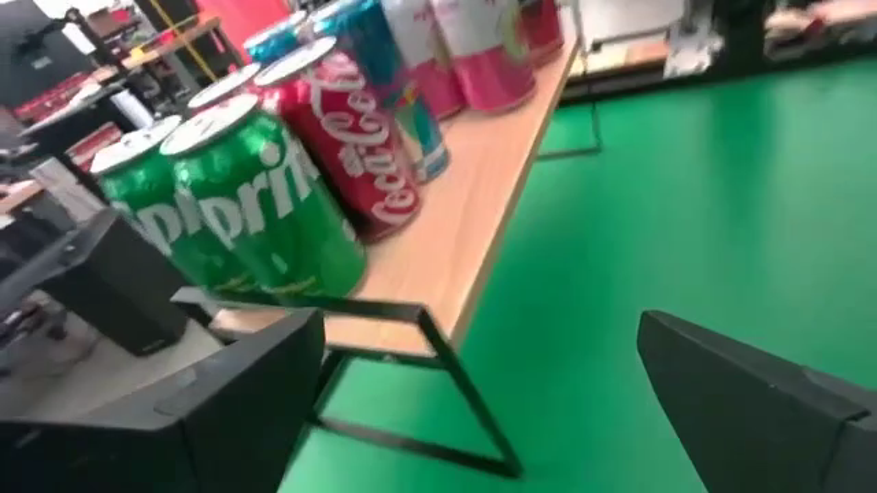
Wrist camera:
To nudge the Coke can at (x=318, y=93) with the gripper, which way should the gripper head, left or right, from the camera's view?
a: left
b: right

a

Of two statements, 'the green can at (x=244, y=170) is left of the centre' and 'the green can at (x=244, y=170) is right of the centre', which is true, the first or the second?
a: the second
b: the first

b

